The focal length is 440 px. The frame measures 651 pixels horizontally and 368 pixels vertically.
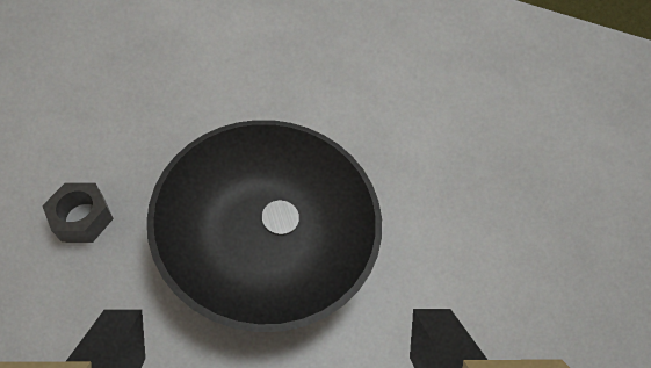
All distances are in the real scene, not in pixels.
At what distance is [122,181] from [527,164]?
0.230 m

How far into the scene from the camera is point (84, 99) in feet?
0.804

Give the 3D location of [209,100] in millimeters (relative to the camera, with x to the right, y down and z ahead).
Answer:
(-72, -51, 259)

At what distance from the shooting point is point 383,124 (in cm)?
26.9

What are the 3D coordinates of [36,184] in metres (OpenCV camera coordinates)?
(-0.151, 0.000, 0.214)

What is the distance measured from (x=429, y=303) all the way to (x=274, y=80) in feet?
0.522

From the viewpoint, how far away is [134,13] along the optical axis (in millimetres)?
288

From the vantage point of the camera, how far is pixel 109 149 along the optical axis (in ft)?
0.757

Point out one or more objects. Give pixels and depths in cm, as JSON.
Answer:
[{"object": "bowl", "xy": [233, 240], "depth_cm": 21.1}, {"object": "nut", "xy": [70, 202], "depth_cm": 20.5}, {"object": "coin", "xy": [280, 217], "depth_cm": 21.9}]

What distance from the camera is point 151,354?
0.600 feet

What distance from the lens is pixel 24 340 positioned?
0.177 metres

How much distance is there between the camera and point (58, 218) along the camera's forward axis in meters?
0.192

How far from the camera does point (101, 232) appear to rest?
0.206 m

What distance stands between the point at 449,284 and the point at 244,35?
0.666ft
